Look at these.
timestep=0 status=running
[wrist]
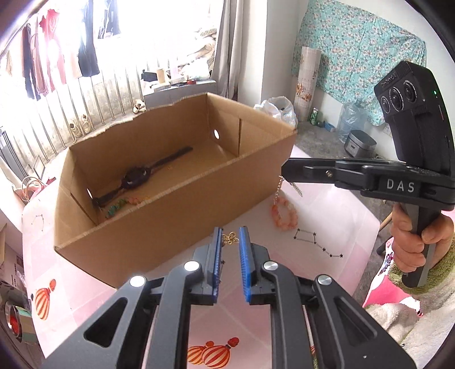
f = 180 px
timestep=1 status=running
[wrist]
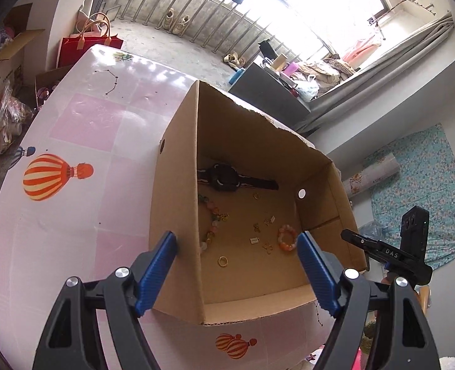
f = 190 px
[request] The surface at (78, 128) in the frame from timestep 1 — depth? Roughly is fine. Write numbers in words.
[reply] One hundred ninety millimetres
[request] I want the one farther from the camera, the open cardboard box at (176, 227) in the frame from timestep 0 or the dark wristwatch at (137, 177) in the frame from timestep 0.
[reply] The dark wristwatch
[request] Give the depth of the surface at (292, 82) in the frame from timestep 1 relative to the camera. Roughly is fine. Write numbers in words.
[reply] One thousand one hundred fifty-eight millimetres
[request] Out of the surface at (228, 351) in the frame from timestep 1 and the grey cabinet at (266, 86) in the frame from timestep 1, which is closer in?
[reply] The surface at (228, 351) in the frame from timestep 1
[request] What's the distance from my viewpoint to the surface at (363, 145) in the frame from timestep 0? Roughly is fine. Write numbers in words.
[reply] One thousand eight millimetres
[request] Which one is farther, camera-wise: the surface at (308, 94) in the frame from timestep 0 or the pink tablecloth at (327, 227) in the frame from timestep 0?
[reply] The surface at (308, 94) in the frame from timestep 0
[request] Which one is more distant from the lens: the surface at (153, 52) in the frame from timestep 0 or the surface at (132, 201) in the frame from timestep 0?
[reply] The surface at (153, 52) in the frame from timestep 0
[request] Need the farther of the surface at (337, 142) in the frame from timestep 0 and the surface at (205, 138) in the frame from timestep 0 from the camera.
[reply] The surface at (337, 142) in the frame from timestep 0
